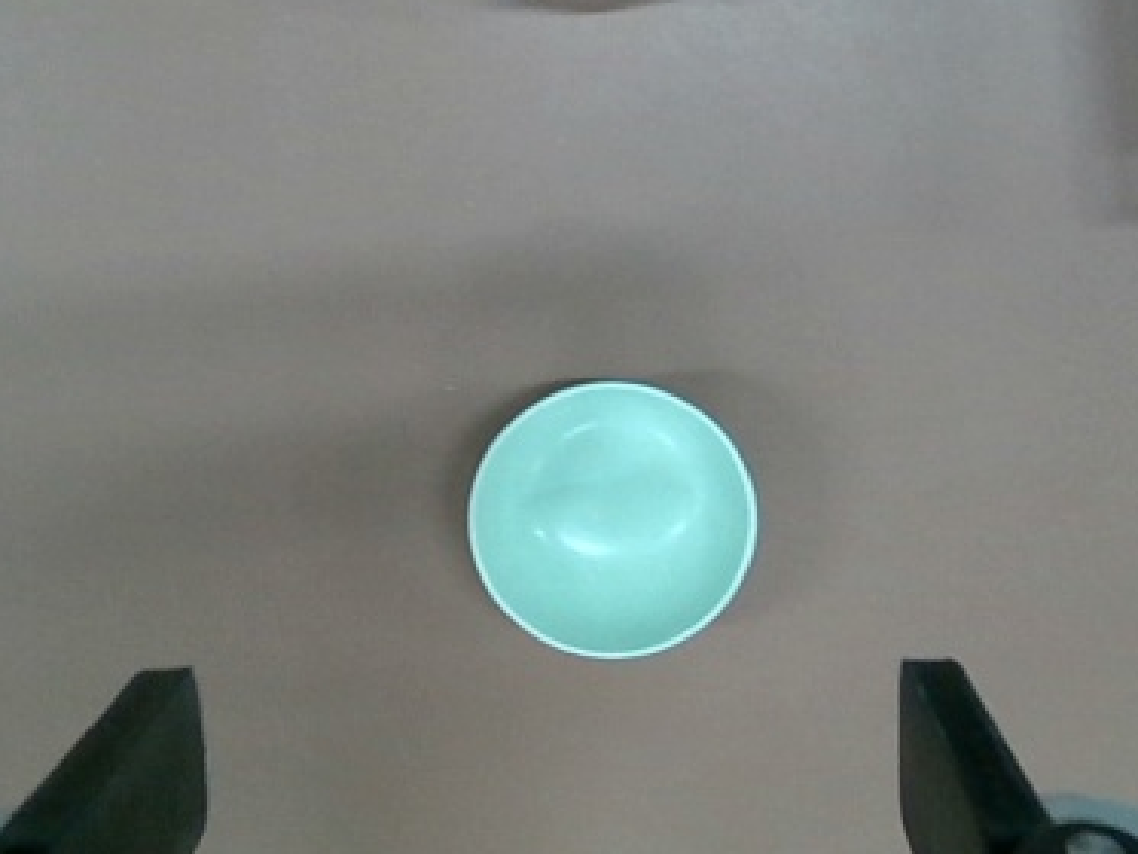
Query: What's the minimum gripper opening that fits around the green bowl? Use a full sentence.
Result: The span of the green bowl from edge to edge is 13.6 cm.
Query: Estimate the camera's range to the green bowl. Use a full sentence.
Result: The camera sees the green bowl at a depth of 59.6 cm.
